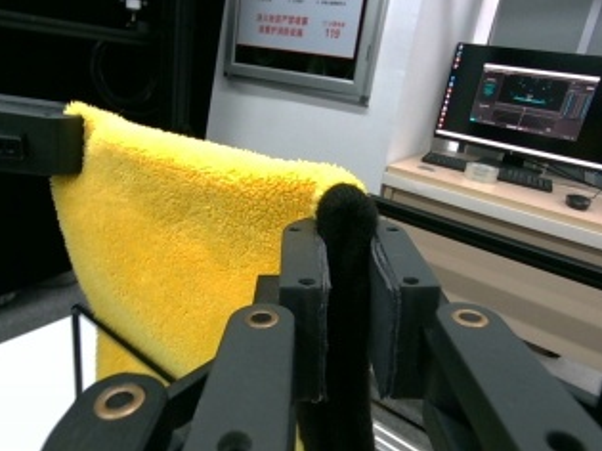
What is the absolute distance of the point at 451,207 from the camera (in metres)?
1.271

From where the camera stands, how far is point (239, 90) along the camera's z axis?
1641 mm

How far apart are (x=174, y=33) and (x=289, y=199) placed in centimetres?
145.5

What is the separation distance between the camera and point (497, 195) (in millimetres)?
1206

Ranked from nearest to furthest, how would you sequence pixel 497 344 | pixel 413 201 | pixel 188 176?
pixel 497 344, pixel 188 176, pixel 413 201

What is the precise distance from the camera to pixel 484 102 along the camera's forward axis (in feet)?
5.063

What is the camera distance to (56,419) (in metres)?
0.455

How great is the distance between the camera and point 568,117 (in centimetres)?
139.3

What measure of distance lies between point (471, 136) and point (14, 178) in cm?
168.4

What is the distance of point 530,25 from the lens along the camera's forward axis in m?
1.598

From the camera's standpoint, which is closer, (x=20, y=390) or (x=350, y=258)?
(x=350, y=258)

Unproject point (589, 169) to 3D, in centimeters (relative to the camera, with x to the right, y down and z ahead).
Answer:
(97.7, -19.1, 139.1)

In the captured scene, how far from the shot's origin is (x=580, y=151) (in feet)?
4.568

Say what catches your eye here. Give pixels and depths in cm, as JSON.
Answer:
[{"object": "towel", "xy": [186, 255], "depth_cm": 15.3}]

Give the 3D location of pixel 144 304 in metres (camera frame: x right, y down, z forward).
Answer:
(-0.065, 0.033, 0.172)

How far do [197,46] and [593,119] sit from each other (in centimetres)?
135.5

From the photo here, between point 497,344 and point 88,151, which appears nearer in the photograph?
point 497,344

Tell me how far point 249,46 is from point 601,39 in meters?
1.274
